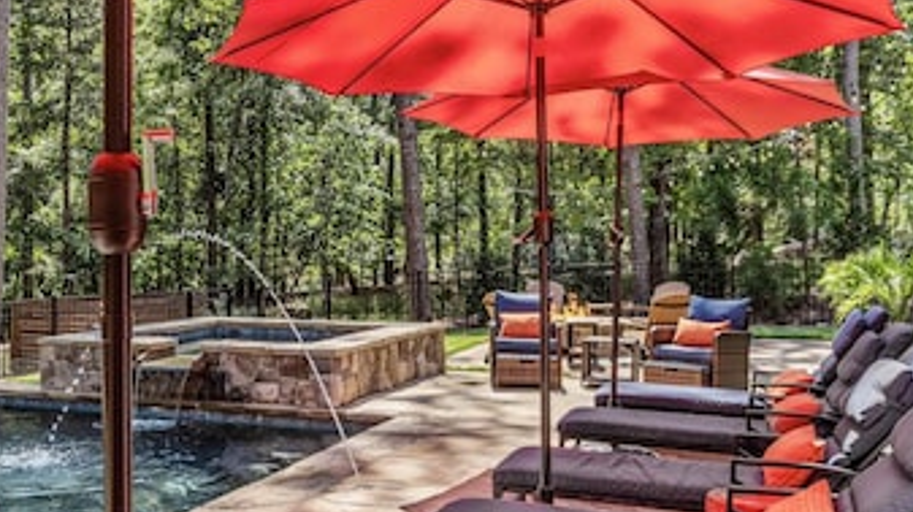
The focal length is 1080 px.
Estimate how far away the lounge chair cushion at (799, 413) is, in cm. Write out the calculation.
Edge pixels: (769, 420), (821, 402)
Actual span ≈ 33.4 cm
Apparent span = √((821 - 769)² + (420 - 402)²) = 55 px
Distance from the camera = focal length · actual span / apparent span = 1080 · 33.4 / 55 = 655.9 cm
